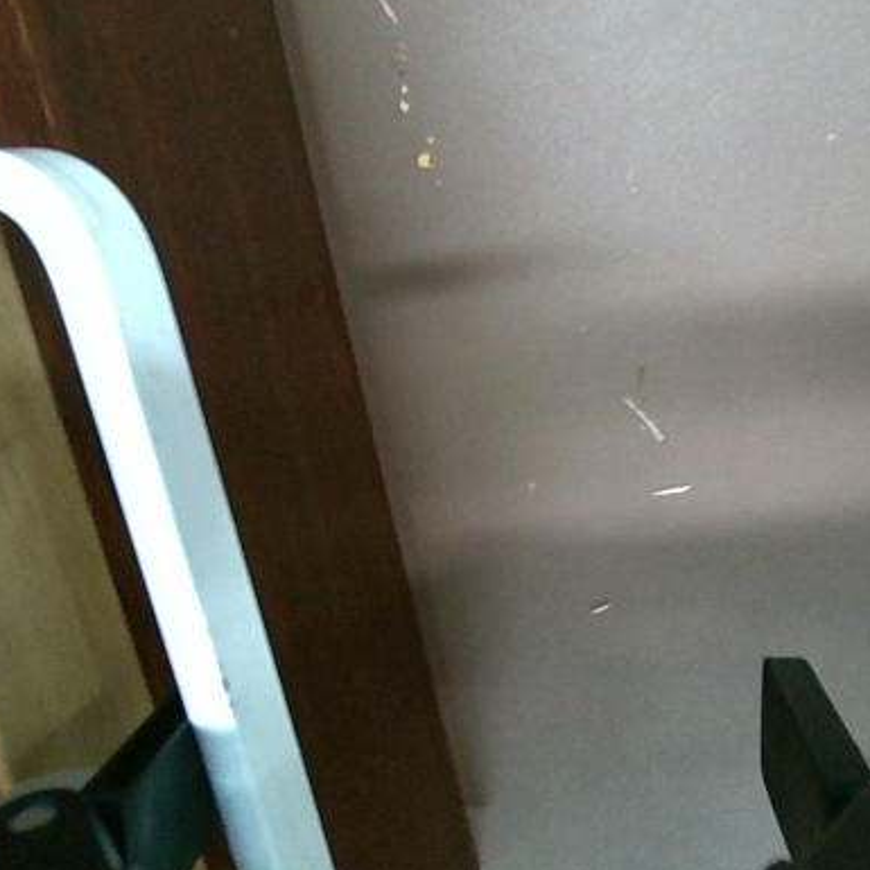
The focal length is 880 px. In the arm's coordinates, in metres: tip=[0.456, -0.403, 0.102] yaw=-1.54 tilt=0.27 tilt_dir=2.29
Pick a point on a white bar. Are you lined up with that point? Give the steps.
White bar: pixel (148, 473)
Spot straight below the gripper: (601, 460)
Gap right in the picture ≈ -0.036 m
Gap up in the picture ≈ 0.057 m
Picture right, in the arm's axes = (cos(yaw), sin(yaw)) = (cos(-1.54), sin(-1.54)) = (0.031, -1.000)
Picture up, in the arm's axes = (-sin(yaw), cos(yaw)) = (1.000, 0.031)
Move = gap right * picture right + gap up * picture up = -0.036 * (0.031, -1.000) + 0.057 * (1.000, 0.031) = (0.056, 0.038) m
New position = tip + move = (0.456, -0.403) + (0.056, 0.038) = (0.512, -0.365) m
Distance to move = sqrt(0.056^2 + 0.038^2) = 0.068 m
Lined up (within 0.02 m)? 0.068 >= 0.02, so no
